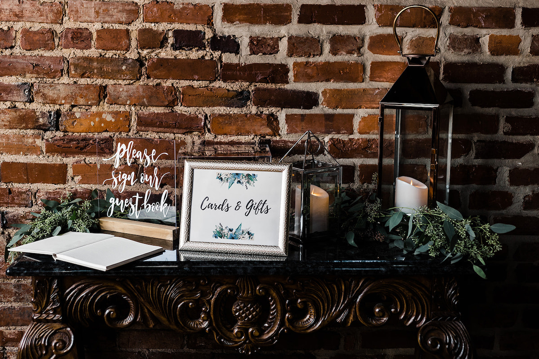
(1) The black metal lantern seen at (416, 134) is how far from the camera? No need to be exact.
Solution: roughly 5 feet
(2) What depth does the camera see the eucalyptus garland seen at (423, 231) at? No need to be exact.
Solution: roughly 4 feet
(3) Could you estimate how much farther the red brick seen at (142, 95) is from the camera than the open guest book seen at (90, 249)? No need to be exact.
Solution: roughly 1 foot
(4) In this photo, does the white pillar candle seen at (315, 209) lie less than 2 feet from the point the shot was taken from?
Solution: no
